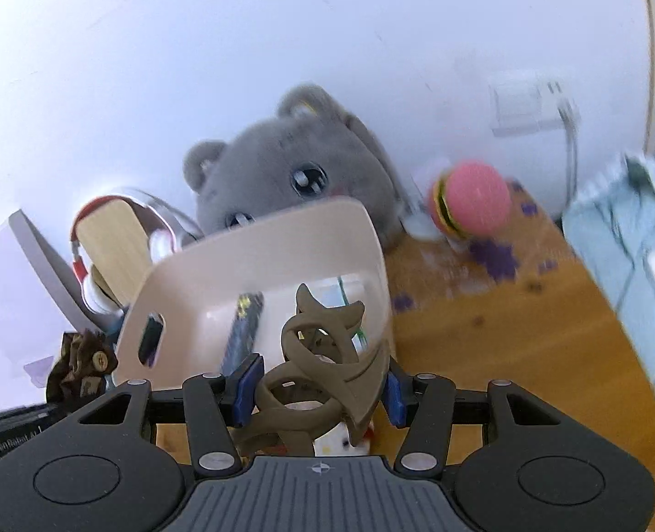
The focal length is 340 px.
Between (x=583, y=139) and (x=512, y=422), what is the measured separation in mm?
587

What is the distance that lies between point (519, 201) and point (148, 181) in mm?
552

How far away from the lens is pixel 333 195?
16.47 inches

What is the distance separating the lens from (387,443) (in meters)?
0.287

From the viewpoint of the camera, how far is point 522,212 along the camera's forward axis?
437 millimetres

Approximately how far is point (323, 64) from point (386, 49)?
0.082 metres

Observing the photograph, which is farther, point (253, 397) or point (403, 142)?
point (403, 142)

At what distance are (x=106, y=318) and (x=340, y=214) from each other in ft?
1.791

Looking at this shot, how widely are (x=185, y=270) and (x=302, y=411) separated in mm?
369

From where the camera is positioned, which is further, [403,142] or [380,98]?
[403,142]

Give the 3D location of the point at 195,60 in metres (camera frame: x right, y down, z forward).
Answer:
(-0.160, -0.256, 0.346)

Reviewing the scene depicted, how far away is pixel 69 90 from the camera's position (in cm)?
33.1

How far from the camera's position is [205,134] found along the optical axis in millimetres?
417

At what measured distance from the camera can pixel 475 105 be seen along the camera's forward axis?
1.353 feet

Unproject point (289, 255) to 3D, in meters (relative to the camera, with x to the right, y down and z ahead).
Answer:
(-0.047, -0.013, 0.424)

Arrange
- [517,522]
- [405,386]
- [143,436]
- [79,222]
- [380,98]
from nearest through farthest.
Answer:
[517,522]
[143,436]
[405,386]
[380,98]
[79,222]

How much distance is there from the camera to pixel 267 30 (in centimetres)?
33.3

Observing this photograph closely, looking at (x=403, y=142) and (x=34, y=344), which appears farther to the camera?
(x=34, y=344)

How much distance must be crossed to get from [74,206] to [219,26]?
1.222 ft

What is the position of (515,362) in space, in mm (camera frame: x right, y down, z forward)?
(190, 95, 300)

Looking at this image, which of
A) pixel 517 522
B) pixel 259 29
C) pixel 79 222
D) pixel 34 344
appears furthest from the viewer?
pixel 34 344

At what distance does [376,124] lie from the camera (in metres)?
0.429

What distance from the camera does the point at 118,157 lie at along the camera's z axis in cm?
41.7
